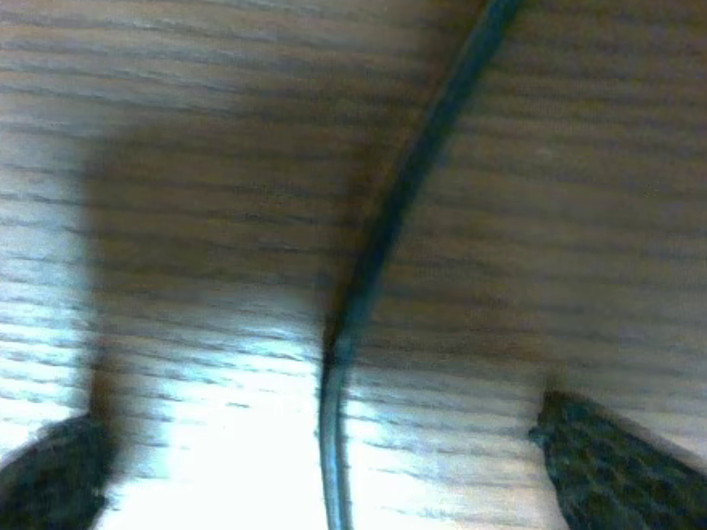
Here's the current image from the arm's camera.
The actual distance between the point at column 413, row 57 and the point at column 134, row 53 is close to 1.6 inches.
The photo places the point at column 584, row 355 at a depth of 3.7 inches.
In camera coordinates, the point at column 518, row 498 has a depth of 4.0 inches.
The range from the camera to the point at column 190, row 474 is 3.8 inches.
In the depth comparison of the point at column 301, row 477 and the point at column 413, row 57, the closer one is the point at column 413, row 57.
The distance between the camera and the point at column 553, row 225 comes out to 3.4 inches.
